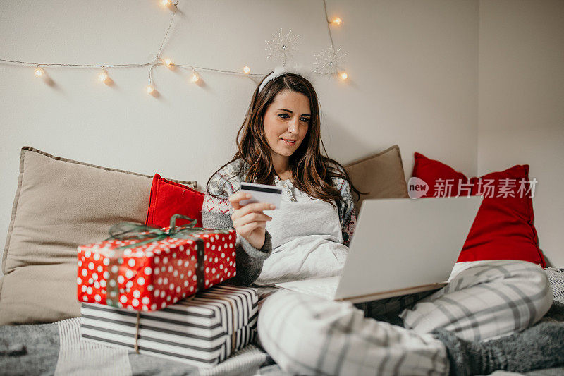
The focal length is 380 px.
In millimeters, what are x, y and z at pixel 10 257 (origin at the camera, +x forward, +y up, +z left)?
(1020, -187, 737)

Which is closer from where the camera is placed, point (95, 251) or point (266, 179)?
point (95, 251)

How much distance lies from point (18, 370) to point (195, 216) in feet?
2.00

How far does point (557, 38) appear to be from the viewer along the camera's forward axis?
1.85 meters

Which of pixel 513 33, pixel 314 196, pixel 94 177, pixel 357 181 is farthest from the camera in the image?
pixel 513 33

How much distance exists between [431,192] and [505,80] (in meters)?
0.80

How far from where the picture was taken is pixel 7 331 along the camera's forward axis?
0.89m

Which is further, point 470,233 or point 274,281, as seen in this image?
point 470,233

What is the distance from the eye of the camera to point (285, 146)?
4.46 feet

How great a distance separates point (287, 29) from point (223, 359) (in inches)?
52.5

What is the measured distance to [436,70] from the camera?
206 centimetres

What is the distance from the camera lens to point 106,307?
32.3 inches

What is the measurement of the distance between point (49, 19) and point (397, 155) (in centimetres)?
149

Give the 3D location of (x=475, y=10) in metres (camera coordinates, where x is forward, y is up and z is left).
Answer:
(2.17, 1.02, -1.12)

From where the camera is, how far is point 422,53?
202cm

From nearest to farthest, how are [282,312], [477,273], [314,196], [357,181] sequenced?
[282,312] → [477,273] → [314,196] → [357,181]

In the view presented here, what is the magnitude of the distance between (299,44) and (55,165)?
1078 millimetres

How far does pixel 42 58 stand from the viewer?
117 cm

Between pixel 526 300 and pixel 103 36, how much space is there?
4.65 ft

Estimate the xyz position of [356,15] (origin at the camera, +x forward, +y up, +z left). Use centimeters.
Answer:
(180, 83, -36)

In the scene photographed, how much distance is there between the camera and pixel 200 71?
141cm

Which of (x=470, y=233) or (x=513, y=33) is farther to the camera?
(x=513, y=33)

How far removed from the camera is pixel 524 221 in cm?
175
